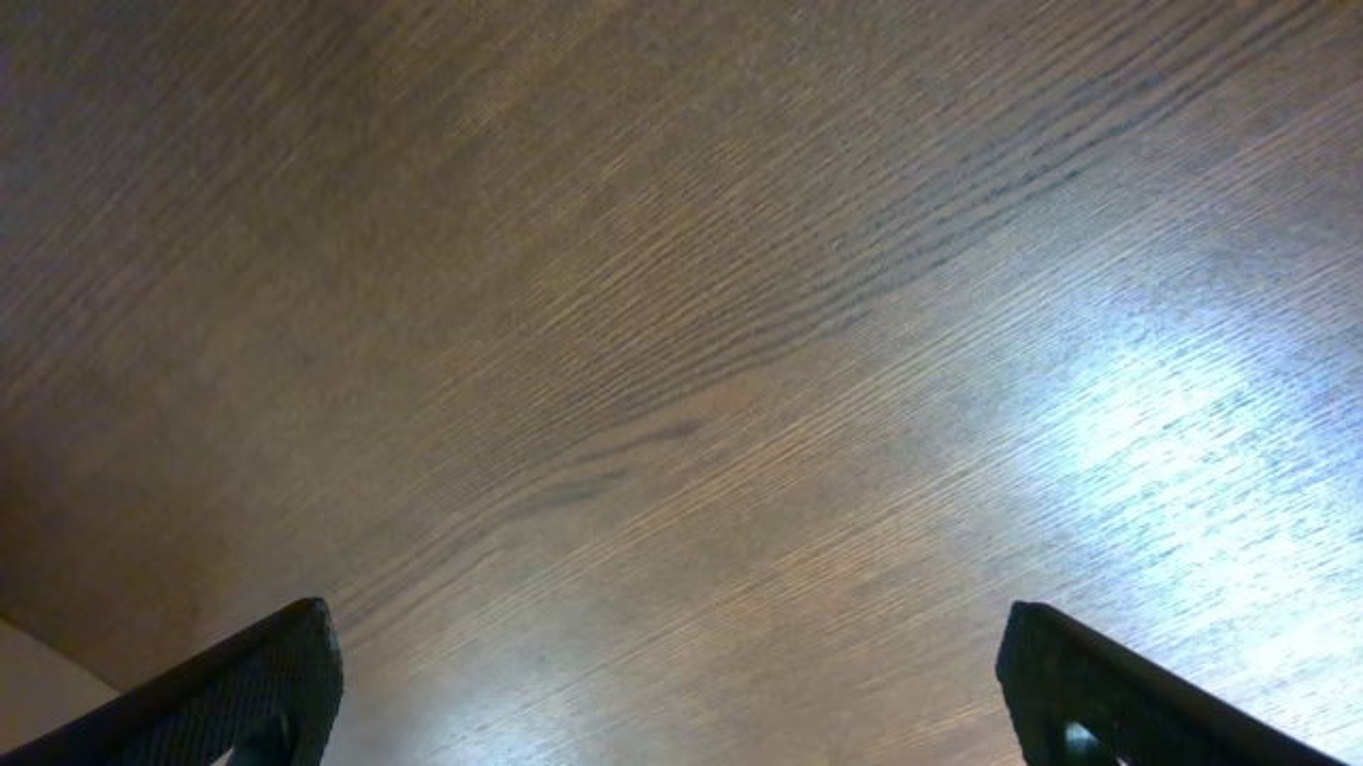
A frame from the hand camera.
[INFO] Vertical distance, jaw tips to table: 0.172 m
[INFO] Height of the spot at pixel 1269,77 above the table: 0.000 m
